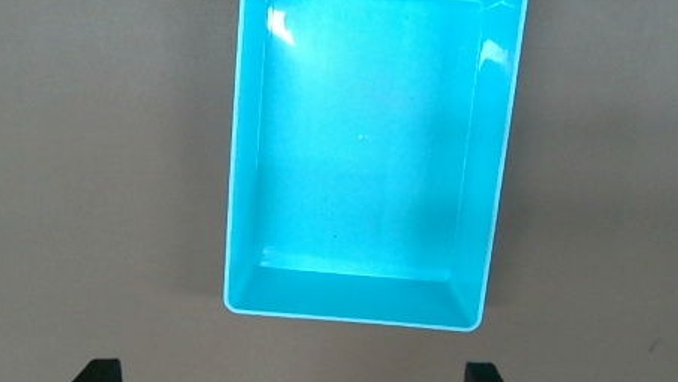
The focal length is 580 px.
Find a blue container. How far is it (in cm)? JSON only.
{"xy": [376, 78], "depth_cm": 59.8}
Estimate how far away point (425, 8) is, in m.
0.586
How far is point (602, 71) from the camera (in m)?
0.596
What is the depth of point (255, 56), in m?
0.555
